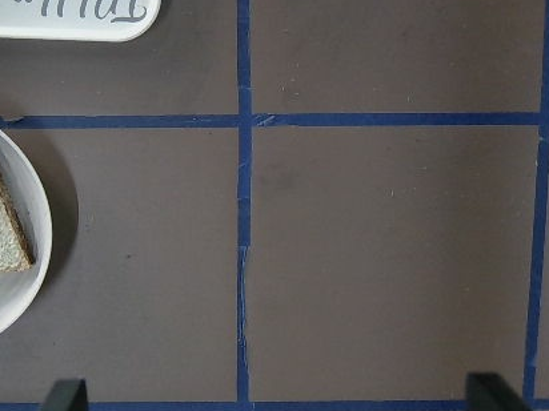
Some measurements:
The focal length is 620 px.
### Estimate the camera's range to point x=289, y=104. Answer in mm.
The depth is 485 millimeters.

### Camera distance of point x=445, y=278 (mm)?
It's roughly 521 millimeters from the lens.

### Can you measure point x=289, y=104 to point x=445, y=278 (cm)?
About 19.1 centimeters apart.

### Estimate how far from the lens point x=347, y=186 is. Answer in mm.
501 millimeters or so.

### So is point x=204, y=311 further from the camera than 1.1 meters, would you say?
No

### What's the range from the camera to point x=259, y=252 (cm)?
50.6 centimeters from the camera.

